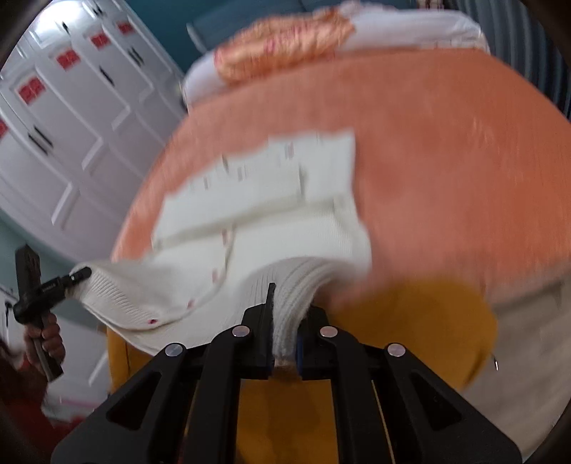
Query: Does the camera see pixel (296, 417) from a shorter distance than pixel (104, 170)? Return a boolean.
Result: true
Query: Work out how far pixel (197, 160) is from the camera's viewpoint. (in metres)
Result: Maybe 0.679 metres.
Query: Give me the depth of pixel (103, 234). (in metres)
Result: 1.082 metres, roughly.
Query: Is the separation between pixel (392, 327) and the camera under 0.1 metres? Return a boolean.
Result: false
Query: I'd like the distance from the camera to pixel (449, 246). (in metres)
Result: 0.249 metres from the camera.
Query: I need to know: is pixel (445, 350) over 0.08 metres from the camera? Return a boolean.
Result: true
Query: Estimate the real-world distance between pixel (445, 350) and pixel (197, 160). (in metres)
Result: Close to 0.802 metres.
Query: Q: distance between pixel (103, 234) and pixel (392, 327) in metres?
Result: Estimated: 1.588 metres.
